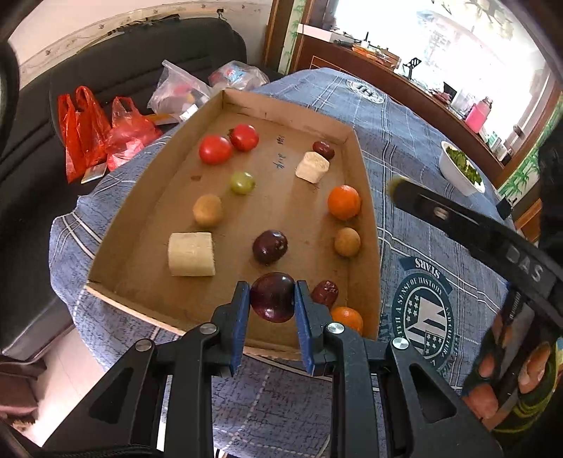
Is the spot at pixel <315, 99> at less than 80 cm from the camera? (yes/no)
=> yes
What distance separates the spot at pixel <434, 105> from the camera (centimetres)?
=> 58.3
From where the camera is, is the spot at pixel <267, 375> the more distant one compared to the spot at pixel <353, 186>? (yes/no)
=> no
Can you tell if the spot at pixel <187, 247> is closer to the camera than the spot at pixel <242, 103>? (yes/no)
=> yes
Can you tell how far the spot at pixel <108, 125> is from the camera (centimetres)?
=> 60.4
